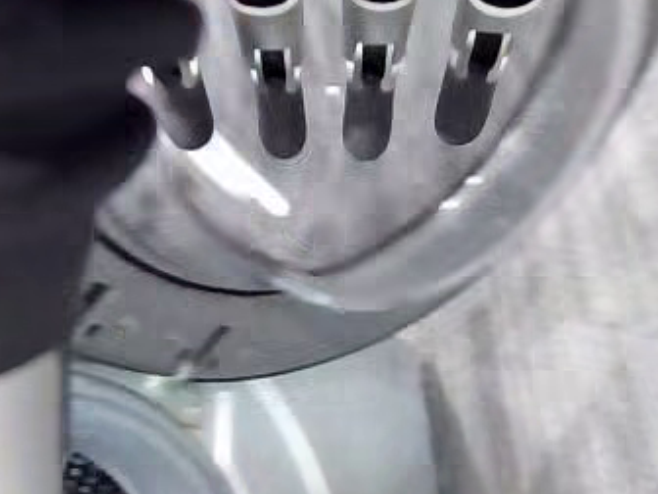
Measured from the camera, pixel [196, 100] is 16.4 centimetres away.
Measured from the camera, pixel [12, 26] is 5.3 centimetres away.
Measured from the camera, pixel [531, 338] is 71.2 centimetres away.
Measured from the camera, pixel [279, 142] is 20.8 centimetres away.
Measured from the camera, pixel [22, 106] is 5.8 centimetres away.
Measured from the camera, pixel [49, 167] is 6.4 centimetres away.
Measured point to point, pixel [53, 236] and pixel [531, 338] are 70.6 centimetres apart.
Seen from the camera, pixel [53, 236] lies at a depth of 6.9 centimetres.
